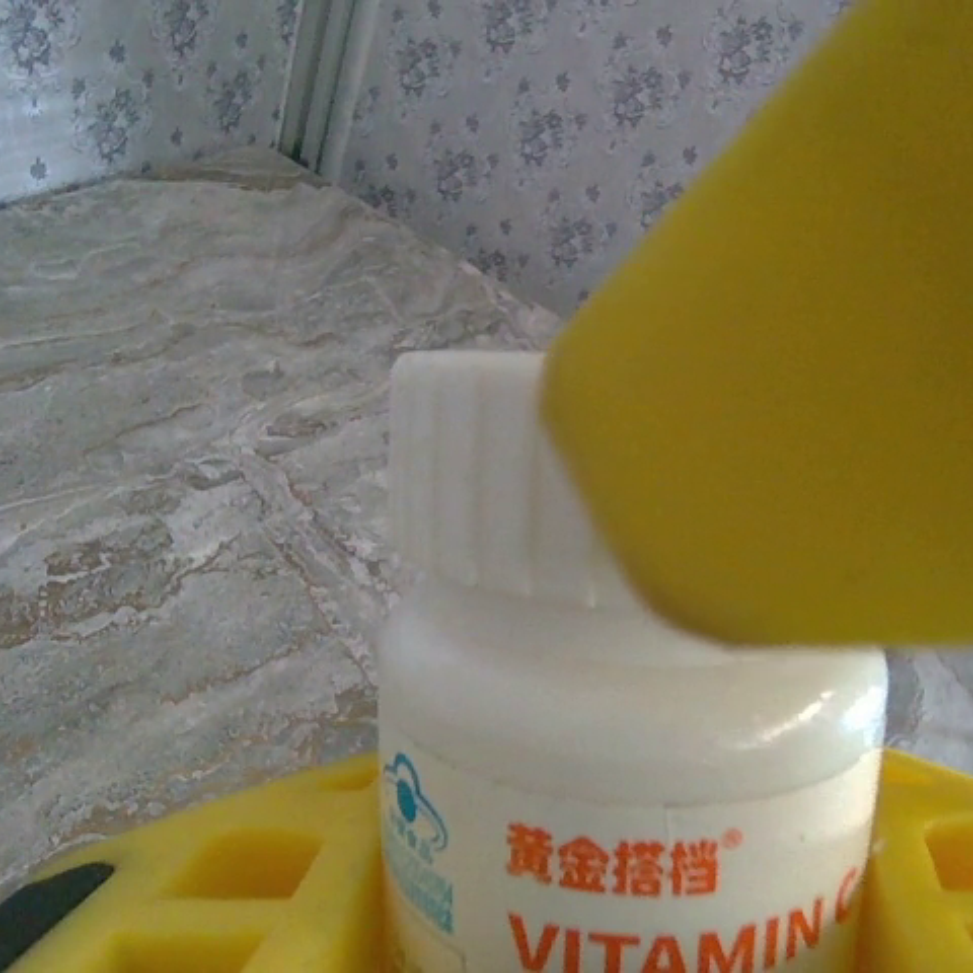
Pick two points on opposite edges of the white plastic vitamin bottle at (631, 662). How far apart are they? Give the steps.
Physical span: about 4.2 cm
Opposite edges: (380, 662), (882, 662)
Span in pixels = 882 - 380 = 502 px
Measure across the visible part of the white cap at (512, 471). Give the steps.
Physical span: about 1.8 cm
Opposite edges: (512, 353), (512, 592)
Span in pixels = 592 - 353 = 239 px
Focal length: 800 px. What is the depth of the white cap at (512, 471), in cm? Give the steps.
Depth = focal length * physical span / span in pixels = 800 * 1.8 / 239 = 6.0 cm
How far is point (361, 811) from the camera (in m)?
0.072
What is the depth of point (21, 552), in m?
0.321
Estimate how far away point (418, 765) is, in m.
0.062
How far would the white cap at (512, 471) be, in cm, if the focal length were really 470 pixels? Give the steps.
Depth = focal length * physical span / span in pixels = 470 * 1.8 / 239 = 3.5 cm
